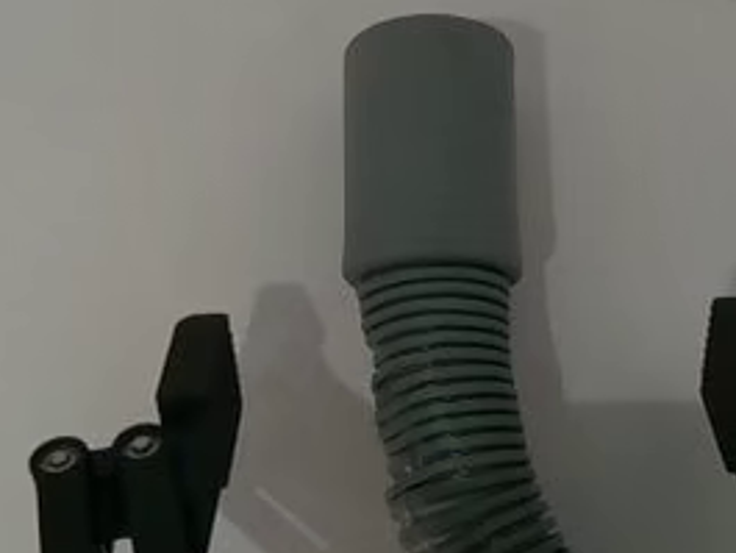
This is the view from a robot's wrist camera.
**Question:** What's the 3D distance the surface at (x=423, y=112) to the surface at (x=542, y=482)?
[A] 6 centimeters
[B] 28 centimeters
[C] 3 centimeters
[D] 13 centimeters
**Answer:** [A] 6 centimeters

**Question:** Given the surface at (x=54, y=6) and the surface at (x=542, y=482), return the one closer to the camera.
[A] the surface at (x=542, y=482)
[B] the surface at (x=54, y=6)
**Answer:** [A] the surface at (x=542, y=482)

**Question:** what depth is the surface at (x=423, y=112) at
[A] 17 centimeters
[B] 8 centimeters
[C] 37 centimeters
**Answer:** [A] 17 centimeters

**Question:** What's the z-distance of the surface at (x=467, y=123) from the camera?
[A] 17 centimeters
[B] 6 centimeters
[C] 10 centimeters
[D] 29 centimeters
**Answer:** [A] 17 centimeters

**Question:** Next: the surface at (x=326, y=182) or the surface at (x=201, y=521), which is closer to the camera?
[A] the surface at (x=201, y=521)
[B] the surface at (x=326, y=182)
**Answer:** [A] the surface at (x=201, y=521)

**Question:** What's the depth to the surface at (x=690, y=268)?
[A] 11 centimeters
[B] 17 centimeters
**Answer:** [B] 17 centimeters

